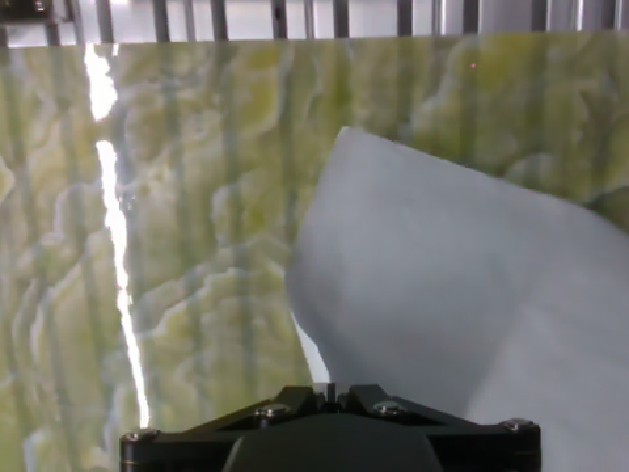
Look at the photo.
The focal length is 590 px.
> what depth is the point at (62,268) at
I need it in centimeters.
Approx. 45.3 centimeters
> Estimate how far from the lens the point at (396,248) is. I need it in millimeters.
Approx. 370 millimeters
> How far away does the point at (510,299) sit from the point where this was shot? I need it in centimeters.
Approx. 36.0 centimeters
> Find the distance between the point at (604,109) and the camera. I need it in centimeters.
Approx. 34.7 centimeters
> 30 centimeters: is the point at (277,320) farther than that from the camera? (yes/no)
Yes
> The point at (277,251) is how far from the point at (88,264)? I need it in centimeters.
Approx. 14.5 centimeters
